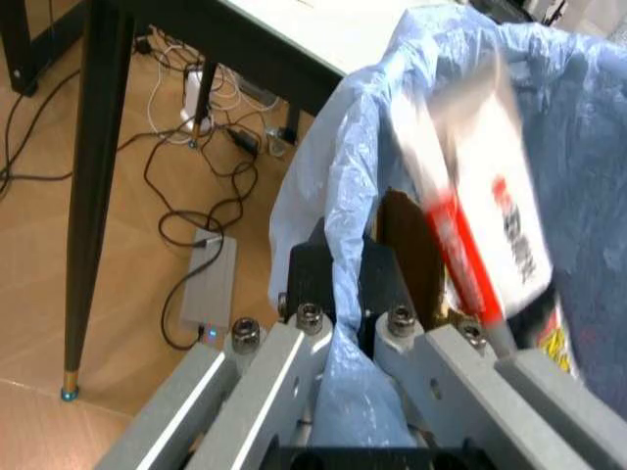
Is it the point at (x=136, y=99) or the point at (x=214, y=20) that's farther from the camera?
The point at (x=136, y=99).
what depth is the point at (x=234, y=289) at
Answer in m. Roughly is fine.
1.02 m.
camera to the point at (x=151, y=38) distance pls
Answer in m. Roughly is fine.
1.47 m.
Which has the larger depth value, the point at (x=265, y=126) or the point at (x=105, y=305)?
The point at (x=265, y=126).
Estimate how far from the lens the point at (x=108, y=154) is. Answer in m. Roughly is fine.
0.42 m.
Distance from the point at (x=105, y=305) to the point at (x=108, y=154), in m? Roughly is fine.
0.55 m.
